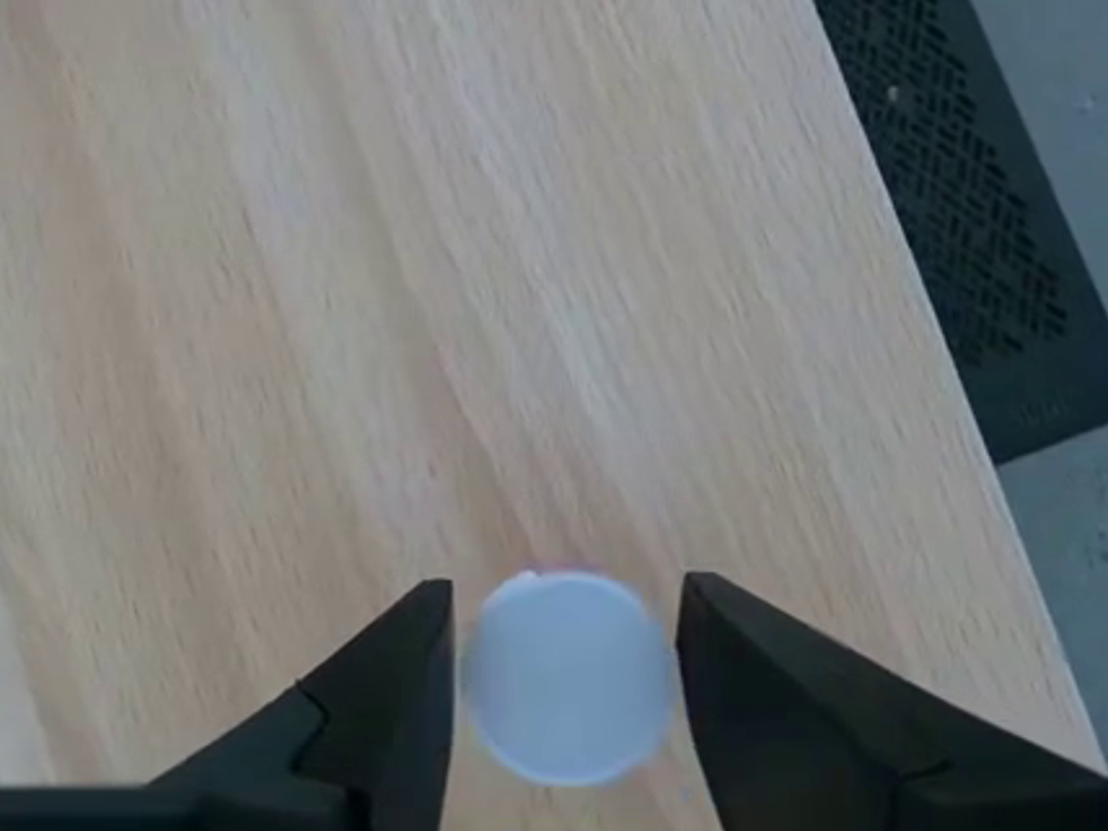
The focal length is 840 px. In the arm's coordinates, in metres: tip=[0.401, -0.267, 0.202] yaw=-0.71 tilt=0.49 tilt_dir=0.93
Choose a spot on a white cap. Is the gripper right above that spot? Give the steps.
White cap: at (560, 679)
Where the gripper would land: (565, 613)
Offset right in the picture ≈ -0.001 m
Offset up in the picture ≈ -0.006 m
Picture right, in the arm's axes = (cos(yaw), sin(yaw)) = (cos(-0.71), sin(-0.71)) = (0.758, -0.652)
Picture up, in the arm's axes = (-sin(yaw), cos(yaw)) = (0.652, 0.758)
Move = offset right × picture right + offset up × picture up = -0.001 × (0.758, -0.652) + (-0.006) × (0.652, 0.758) = (-0.005, -0.004) m
Target = tip + move = (0.401, -0.267) + (-0.005, -0.004) = (0.396, -0.271) m
Length of the move = √((-0.005)² + (-0.004)²) = 0.006 m
Lined up (within 0.02 m)? 0.006 < 0.02, so yes
